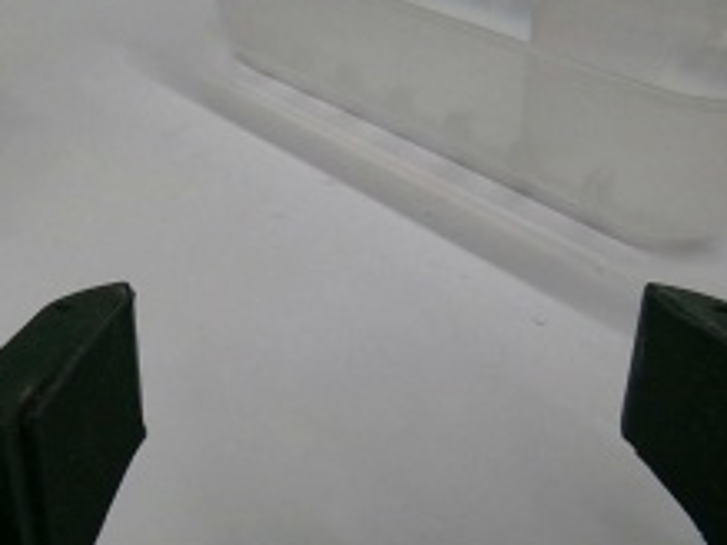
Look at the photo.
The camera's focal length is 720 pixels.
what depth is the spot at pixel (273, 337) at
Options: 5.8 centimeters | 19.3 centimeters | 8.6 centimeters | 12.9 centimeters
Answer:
19.3 centimeters
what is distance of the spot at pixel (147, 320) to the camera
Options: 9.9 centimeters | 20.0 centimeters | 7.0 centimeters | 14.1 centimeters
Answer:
20.0 centimeters
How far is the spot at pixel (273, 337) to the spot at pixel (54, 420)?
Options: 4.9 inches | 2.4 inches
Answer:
4.9 inches
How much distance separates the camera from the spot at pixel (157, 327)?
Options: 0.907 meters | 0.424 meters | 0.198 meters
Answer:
0.198 meters
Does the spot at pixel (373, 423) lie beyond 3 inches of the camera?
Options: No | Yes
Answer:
Yes
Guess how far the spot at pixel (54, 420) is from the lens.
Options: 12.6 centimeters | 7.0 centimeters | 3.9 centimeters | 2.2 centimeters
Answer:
7.0 centimeters
